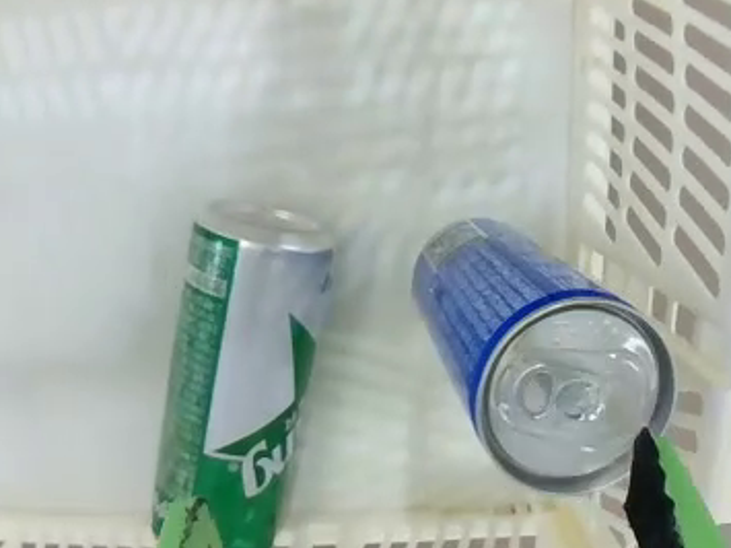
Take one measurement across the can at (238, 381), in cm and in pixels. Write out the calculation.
Real size ≈ 4.9 cm
Endpoints: (169, 370), (303, 392)
Size in the image = √((303 - 169)² + (392 - 370)²) = 136 px
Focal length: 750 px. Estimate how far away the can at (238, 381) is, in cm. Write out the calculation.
Depth = focal length × real size / size in the image = 750 × 4.9 / 136 = 27.0 cm
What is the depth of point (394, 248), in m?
0.294
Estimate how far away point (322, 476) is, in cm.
31.9
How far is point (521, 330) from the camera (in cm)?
17.4
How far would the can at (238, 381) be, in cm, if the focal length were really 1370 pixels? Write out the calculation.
Depth = focal length × real size / size in the image = 1370 × 4.9 / 136 = 49.4 cm
